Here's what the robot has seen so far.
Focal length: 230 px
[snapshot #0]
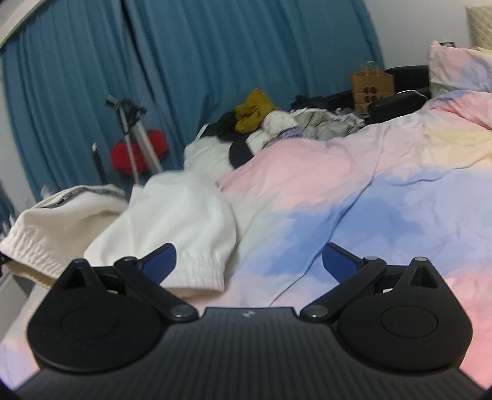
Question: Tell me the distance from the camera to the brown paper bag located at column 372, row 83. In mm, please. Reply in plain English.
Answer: The camera depth at the brown paper bag located at column 372, row 83 is 1141mm.

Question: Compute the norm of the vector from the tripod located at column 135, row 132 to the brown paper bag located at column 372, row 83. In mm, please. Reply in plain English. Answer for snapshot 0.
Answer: The segment joining the tripod located at column 135, row 132 and the brown paper bag located at column 372, row 83 has a length of 1478mm.

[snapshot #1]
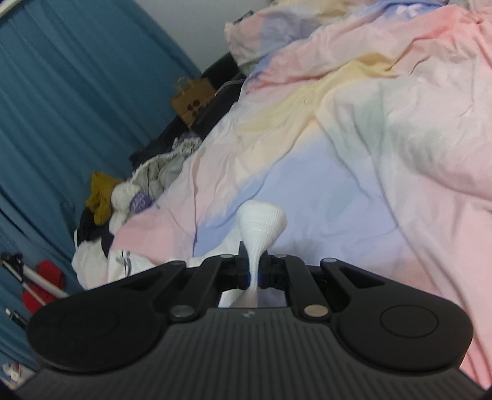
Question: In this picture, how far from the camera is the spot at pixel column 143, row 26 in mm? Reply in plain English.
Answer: The spot at pixel column 143, row 26 sits 1208mm from the camera.

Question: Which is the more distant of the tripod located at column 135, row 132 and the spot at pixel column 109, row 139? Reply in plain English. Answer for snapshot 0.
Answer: Of the tripod located at column 135, row 132 and the spot at pixel column 109, row 139, the one with the larger depth is the spot at pixel column 109, row 139.

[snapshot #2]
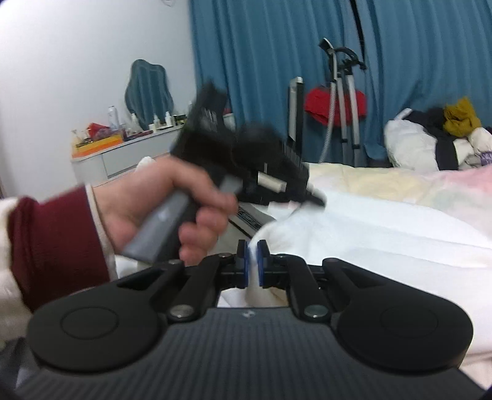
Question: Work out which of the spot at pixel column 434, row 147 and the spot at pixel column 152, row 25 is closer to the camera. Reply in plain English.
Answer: Of the spot at pixel column 434, row 147 and the spot at pixel column 152, row 25, the lower depth value goes to the spot at pixel column 434, row 147.

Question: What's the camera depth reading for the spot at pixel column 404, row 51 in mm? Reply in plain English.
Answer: From the look of it, the spot at pixel column 404, row 51 is 973mm from the camera.

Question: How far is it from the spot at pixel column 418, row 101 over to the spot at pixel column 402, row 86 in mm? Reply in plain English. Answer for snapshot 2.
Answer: A string stretched from the spot at pixel column 418, row 101 to the spot at pixel column 402, row 86 would measure 134mm.

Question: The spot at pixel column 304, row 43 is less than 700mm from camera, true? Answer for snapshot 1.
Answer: Yep.

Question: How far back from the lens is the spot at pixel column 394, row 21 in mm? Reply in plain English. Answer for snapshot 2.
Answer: Seen from the camera, the spot at pixel column 394, row 21 lies at a depth of 908mm.

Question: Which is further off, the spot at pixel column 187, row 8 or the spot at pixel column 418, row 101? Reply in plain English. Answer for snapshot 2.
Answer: Of the spot at pixel column 187, row 8 and the spot at pixel column 418, row 101, the one with the larger depth is the spot at pixel column 187, row 8.

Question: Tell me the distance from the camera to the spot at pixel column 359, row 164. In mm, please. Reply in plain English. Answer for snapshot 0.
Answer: The distance between the lens and the spot at pixel column 359, row 164 is 413mm.

